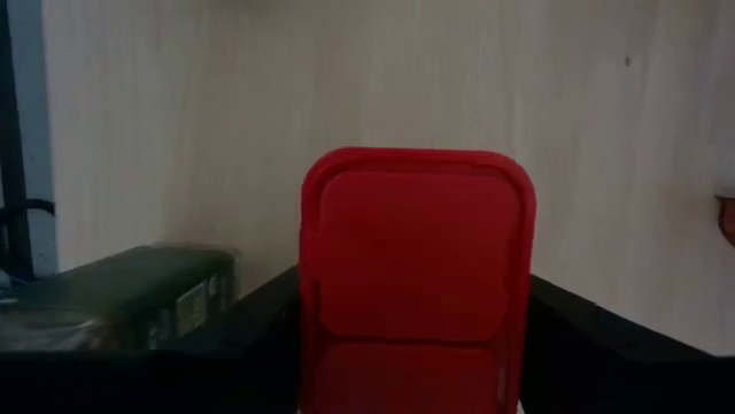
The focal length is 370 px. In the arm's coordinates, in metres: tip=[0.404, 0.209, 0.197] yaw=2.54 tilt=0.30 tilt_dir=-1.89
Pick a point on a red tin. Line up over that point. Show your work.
Red tin: at (416, 246)
Going straight down, the gripper lands at: (404, 275)
Error right in the image ≈ 0.002 m
Error up in the image ≈ 0.015 m
Image right, in the arm's axes = (cos(yaw), sin(yaw)) = (cos(2.54), sin(2.54)) = (-0.824, 0.566)
Image up, in the arm's axes = (-sin(yaw), cos(yaw)) = (-0.566, -0.824)
Move = error right × image right + error up × image up = 0.002 × (-0.824, 0.566) + 0.015 × (-0.566, -0.824) = (-0.010, -0.011) m
Goal = tip + move = (0.404, 0.209) + (-0.010, -0.011) = (0.394, 0.198) m
Length of the move = √((-0.010)² + (-0.011)²) = 0.015 m
Already lined up (within 0.02 m)? 0.015 < 0.02, so yes
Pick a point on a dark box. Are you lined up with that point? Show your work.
Dark box: at (139, 292)
Going straight down, the gripper lands at: (404, 275)
Error right in the image ≈ -0.068 m
Error up in the image ≈ -0.002 m
Image right, in the arm's axes = (cos(yaw), sin(yaw)) = (cos(2.54), sin(2.54)) = (-0.824, 0.566)
Image up, in the arm's axes = (-sin(yaw), cos(yaw)) = (-0.566, -0.824)
Move = error right × image right + error up × image up = -0.068 × (-0.824, 0.566) + (-0.002) × (-0.566, -0.824) = (0.057, -0.037) m
Goal = tip + move = (0.404, 0.209) + (0.057, -0.037) = (0.461, 0.172) m
Length of the move = √(0.057² + (-0.037)²) = 0.068 m
Lined up (within 0.02 m)? 0.068 ≥ 0.02, so no
